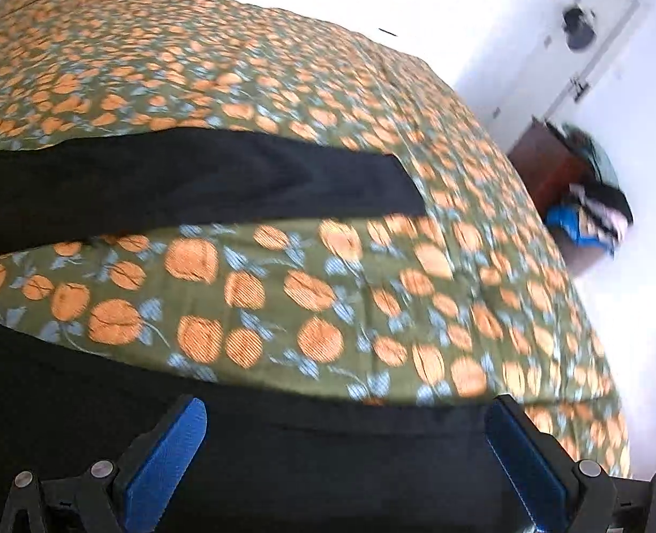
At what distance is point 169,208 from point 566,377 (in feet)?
1.681

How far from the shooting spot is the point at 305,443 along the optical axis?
0.192 m

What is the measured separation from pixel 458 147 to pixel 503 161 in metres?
0.224

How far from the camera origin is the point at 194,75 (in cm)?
50.6

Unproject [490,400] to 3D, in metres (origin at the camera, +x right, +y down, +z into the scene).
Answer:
(0.161, 0.129, 0.278)

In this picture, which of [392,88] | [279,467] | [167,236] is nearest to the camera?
[279,467]

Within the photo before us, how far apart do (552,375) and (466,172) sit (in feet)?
1.317

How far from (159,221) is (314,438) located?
0.230 metres

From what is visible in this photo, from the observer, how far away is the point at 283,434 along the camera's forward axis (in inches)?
7.59

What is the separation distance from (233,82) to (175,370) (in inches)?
20.19

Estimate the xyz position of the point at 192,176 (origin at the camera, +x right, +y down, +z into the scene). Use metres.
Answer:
(-0.147, -0.100, 0.329)

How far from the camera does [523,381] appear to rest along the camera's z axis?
1.005 ft

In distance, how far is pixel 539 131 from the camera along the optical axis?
4.896 ft

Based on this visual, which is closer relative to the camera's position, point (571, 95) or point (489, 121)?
point (571, 95)

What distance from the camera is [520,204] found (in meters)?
0.637

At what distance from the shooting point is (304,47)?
81.2 cm

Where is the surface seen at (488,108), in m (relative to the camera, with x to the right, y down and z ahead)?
(1.406, -1.467, 2.477)

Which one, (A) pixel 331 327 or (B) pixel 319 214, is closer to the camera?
(A) pixel 331 327

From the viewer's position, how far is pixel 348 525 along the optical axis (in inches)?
6.23

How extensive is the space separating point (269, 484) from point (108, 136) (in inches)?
17.01

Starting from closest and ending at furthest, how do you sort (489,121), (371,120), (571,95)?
(371,120), (571,95), (489,121)

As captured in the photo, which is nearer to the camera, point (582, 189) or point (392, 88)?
point (392, 88)

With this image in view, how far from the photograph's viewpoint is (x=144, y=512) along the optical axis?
0.177 ft
